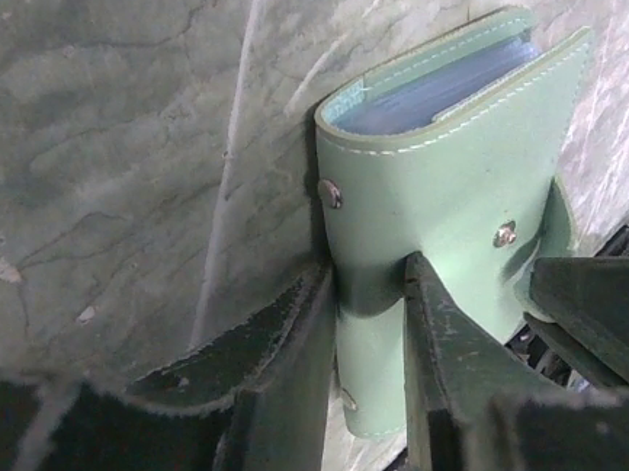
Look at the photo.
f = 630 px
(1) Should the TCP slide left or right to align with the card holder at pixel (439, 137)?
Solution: right
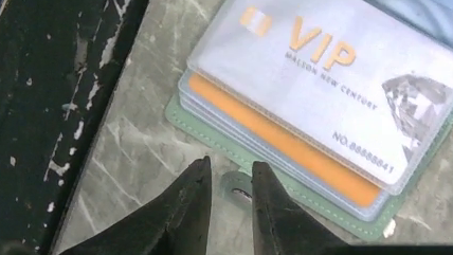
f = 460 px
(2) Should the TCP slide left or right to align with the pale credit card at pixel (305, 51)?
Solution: right
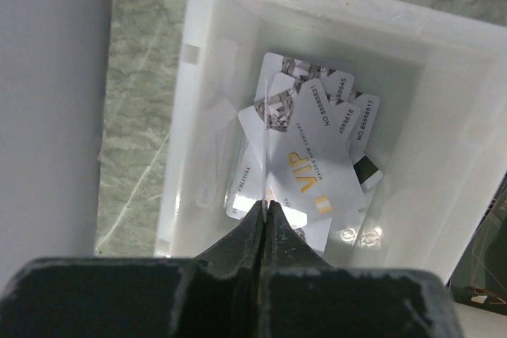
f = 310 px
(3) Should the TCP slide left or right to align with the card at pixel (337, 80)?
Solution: right
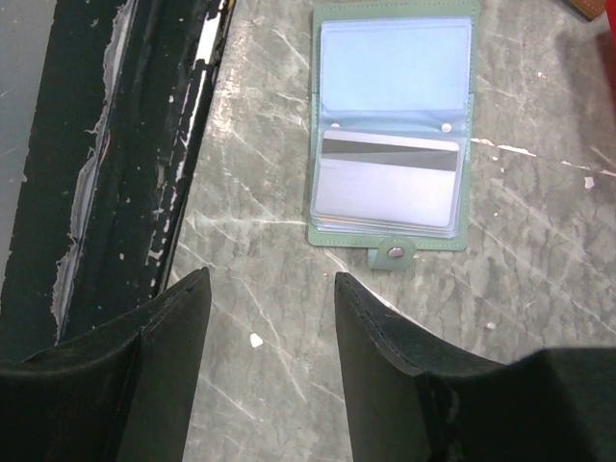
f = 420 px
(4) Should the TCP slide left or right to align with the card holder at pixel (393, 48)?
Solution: right
